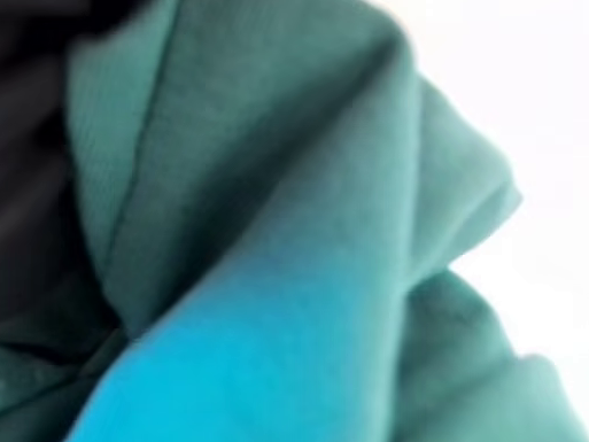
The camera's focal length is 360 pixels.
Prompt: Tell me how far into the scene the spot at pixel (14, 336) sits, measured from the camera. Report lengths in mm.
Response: 70 mm

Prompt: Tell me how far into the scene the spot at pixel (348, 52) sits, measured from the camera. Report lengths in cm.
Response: 6.9 cm

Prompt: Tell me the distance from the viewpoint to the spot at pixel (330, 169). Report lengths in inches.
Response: 2.6 in

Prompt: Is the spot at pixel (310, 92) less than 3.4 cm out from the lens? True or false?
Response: false

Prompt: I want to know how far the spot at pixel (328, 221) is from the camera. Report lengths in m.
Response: 0.063 m

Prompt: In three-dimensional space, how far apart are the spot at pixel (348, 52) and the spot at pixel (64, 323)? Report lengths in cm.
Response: 7.8 cm

